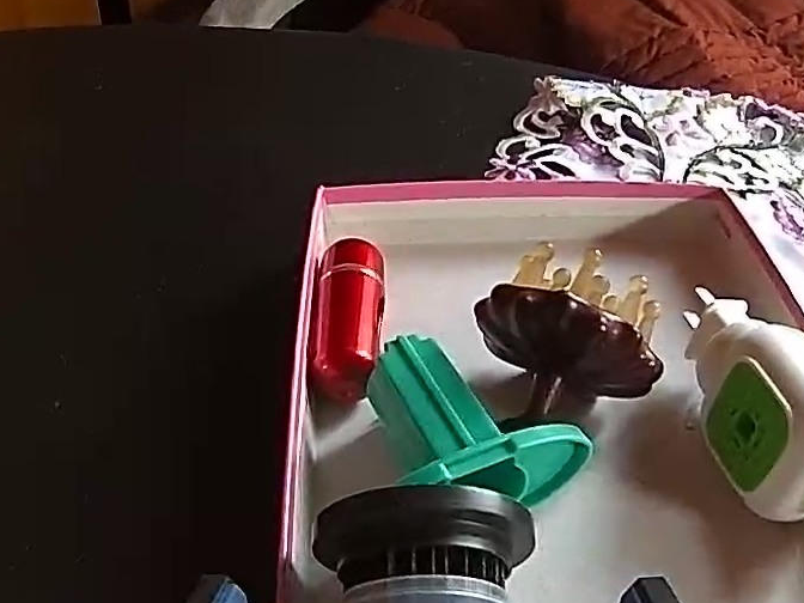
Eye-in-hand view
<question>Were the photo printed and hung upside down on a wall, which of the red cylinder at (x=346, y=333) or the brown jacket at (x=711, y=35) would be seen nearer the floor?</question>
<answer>the brown jacket</answer>
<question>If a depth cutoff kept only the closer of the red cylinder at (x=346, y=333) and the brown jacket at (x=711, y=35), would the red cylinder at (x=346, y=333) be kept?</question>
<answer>yes</answer>
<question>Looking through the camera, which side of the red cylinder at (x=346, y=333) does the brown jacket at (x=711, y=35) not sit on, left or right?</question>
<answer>left</answer>
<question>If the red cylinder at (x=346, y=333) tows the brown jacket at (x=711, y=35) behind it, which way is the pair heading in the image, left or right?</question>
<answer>left</answer>
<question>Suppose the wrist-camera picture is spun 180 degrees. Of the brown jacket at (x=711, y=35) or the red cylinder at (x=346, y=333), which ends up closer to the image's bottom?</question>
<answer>the brown jacket</answer>
